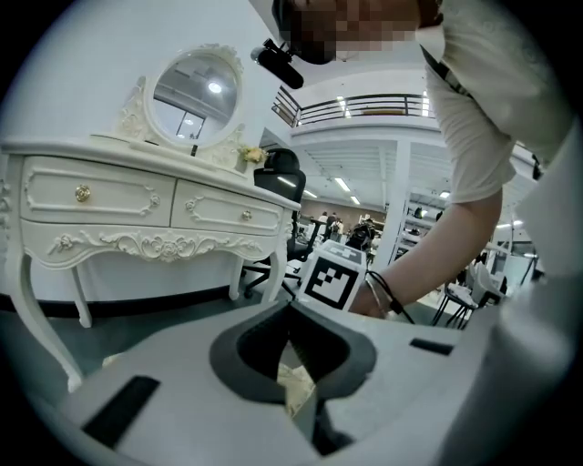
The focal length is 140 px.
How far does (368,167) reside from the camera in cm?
331.1

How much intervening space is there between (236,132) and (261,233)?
25.59 inches

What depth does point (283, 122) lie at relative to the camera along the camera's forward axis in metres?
2.71

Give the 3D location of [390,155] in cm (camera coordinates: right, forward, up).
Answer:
(228.2, 249.1, 180.2)

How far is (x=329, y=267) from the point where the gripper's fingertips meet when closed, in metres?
0.06

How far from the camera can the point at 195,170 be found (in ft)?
0.90

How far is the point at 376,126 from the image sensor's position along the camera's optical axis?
1871 millimetres

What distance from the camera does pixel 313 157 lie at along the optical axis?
3.82m

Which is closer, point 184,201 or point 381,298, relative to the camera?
point 381,298

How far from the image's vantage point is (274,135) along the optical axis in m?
2.70

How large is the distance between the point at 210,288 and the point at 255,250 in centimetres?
64.4

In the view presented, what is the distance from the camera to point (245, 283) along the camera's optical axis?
1234 millimetres

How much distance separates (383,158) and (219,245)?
142.59 inches

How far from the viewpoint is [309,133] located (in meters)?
2.74

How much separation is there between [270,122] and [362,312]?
342.3 centimetres

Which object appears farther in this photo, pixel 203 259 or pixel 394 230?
pixel 394 230

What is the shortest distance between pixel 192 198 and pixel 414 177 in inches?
166.00

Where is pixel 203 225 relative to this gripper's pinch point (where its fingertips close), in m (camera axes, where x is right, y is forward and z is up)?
(-0.249, 0.234, 0.076)

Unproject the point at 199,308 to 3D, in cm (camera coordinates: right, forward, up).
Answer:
(-59.9, 73.5, -49.5)

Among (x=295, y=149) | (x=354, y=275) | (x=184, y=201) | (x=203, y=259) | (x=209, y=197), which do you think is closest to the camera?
(x=354, y=275)

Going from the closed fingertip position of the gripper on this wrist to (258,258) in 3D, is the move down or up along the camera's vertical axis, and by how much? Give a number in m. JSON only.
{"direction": "down", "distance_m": 0.040}

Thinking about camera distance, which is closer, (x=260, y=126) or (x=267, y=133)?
(x=260, y=126)

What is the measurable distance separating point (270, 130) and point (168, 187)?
313.3cm

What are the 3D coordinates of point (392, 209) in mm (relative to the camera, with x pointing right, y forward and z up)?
(1532, 1787, 360)

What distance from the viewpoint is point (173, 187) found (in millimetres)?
262

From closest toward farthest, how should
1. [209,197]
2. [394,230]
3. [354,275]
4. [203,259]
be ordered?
[354,275]
[209,197]
[203,259]
[394,230]

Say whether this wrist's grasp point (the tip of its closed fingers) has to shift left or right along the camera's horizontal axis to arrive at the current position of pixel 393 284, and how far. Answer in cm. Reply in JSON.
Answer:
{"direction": "right", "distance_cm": 13.6}
